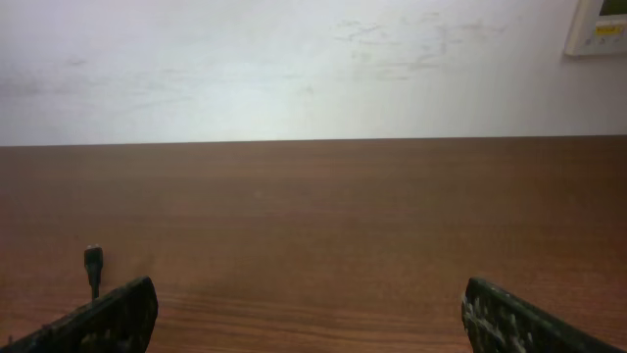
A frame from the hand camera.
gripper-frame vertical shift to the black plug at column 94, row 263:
down by 14.8cm
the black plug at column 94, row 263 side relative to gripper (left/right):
left
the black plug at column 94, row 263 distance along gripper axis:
18.7cm
